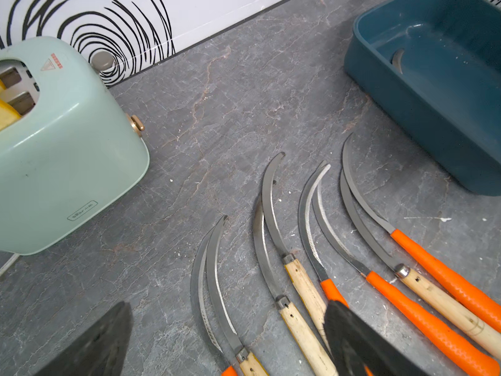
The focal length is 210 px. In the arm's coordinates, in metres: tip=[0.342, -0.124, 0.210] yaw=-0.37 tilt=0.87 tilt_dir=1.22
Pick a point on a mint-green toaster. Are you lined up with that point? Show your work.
Mint-green toaster: at (15, 192)
Where the gripper would land if it went straight down: (231, 293)
Gap right in the picture ≈ -0.211 m
Gap up in the picture ≈ 0.089 m
Picture right, in the arm's axes = (cos(yaw), sin(yaw)) = (cos(-0.37), sin(-0.37)) = (0.932, -0.362)
Picture up, in the arm's axes = (-sin(yaw), cos(yaw)) = (0.362, 0.932)
Move = gap right * picture right + gap up * picture up = -0.211 * (0.932, -0.362) + 0.089 * (0.362, 0.932) = (-0.164, 0.159) m
Target = tip + move = (0.342, -0.124) + (-0.164, 0.159) = (0.178, 0.035) m
Length of the move = sqrt((-0.164)^2 + 0.159^2) = 0.228 m
Lined up (within 0.02 m)? 0.228 >= 0.02, so no
